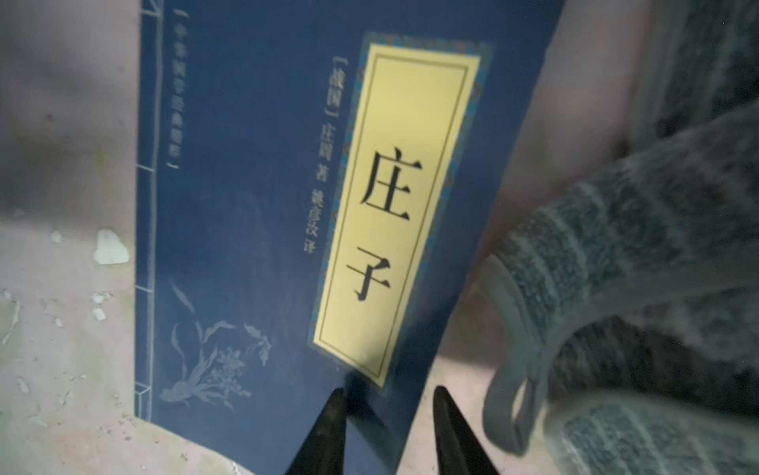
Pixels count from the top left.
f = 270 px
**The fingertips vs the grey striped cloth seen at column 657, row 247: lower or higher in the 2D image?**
lower

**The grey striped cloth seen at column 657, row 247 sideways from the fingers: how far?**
7.4 centimeters right

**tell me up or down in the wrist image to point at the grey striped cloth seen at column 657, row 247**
up

